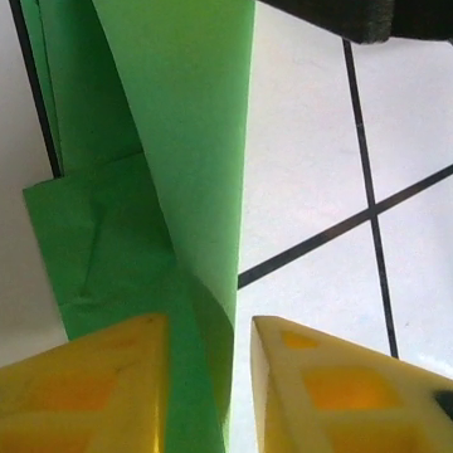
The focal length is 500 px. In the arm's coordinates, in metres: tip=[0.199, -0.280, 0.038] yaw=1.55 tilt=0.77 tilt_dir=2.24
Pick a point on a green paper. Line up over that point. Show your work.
Green paper: pixel (96, 132)
Going straight down, the gripper lands at: (136, 304)
Error right in the picture ≈ -0.010 m
Error up in the picture ≈ 0.040 m
Picture right, in the arm's axes = (cos(yaw), sin(yaw)) = (cos(1.55), sin(1.55)) = (0.021, 1.000)
Picture up, in the arm's axes = (-sin(yaw), cos(yaw)) = (-1.000, 0.021)
Move = error right × picture right + error up × picture up = -0.010 × (0.021, 1.000) + 0.040 × (-1.000, 0.021) = (-0.040, -0.009) m
Target = tip + move = (0.199, -0.280) + (-0.040, -0.009) = (0.159, -0.289) m
Distance to move = √((-0.040)² + (-0.009)²) = 0.041 m
Already lined up (within 0.02 m)? 0.041 ≥ 0.02, so no
